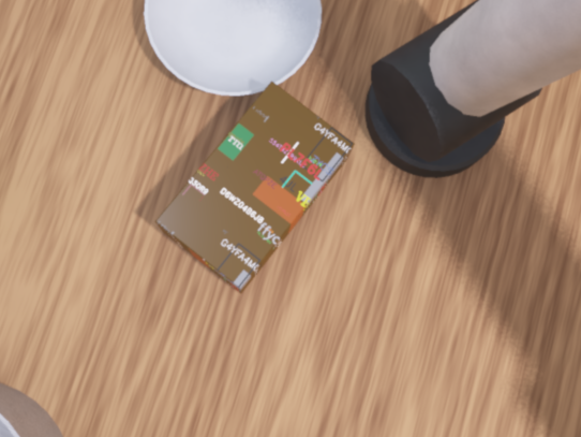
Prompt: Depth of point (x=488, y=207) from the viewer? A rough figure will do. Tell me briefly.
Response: Maybe 711 mm.

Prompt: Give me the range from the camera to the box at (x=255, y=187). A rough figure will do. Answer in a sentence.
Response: The camera is 642 mm from the box at (x=255, y=187).

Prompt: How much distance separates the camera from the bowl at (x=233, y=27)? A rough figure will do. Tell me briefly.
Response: Around 727 mm.

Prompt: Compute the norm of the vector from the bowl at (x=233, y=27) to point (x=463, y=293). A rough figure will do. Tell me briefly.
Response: About 345 mm, straight-line.

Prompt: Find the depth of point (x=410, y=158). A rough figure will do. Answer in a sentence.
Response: It's 679 mm away.

